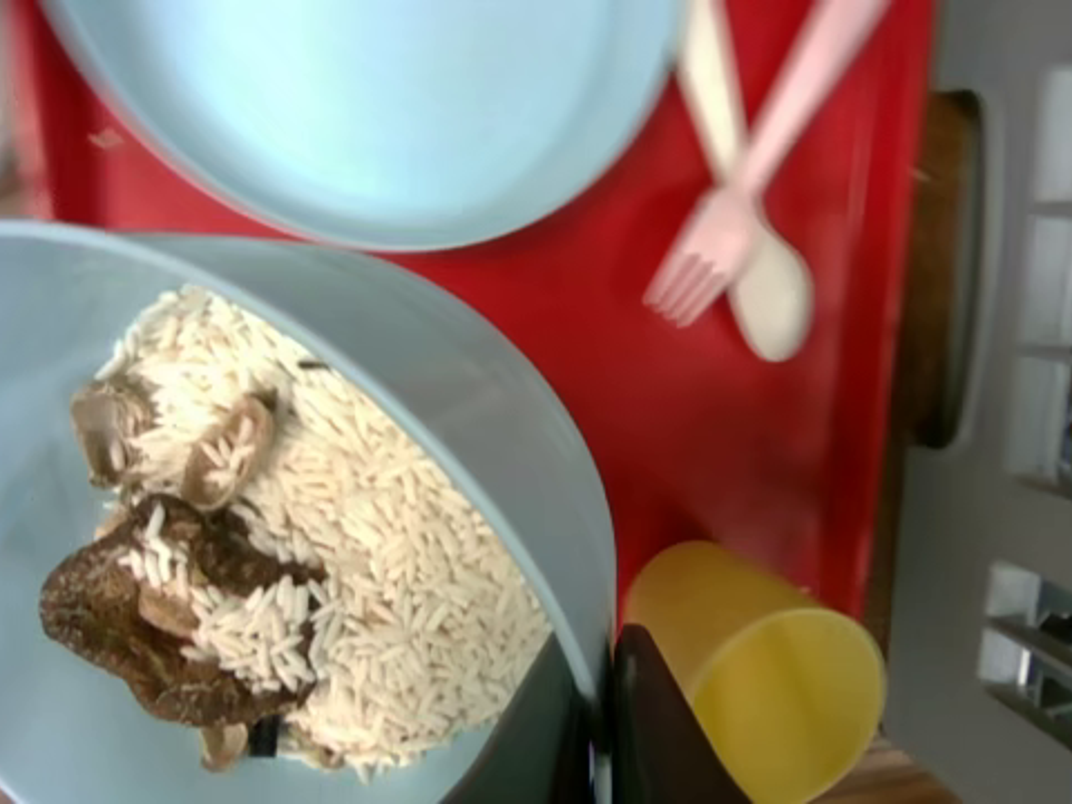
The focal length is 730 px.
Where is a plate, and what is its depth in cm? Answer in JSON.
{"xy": [394, 123], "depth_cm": 23.8}
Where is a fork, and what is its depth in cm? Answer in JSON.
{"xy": [702, 266], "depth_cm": 26.3}
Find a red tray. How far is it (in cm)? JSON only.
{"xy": [735, 443], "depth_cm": 30.4}
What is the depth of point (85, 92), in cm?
21.3
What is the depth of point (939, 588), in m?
0.326
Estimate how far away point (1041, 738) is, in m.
0.281
